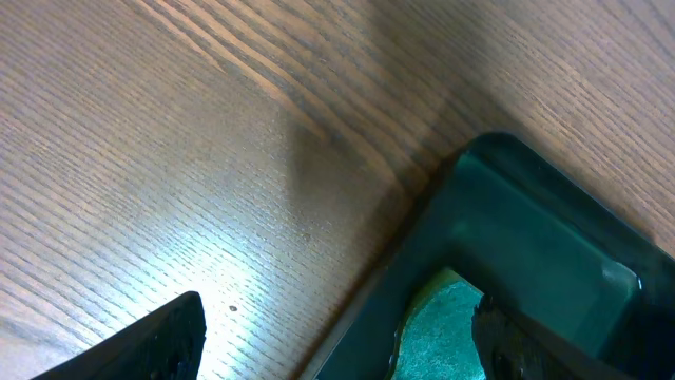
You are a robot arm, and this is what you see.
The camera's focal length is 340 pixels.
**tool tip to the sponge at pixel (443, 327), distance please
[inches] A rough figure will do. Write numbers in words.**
Five inches

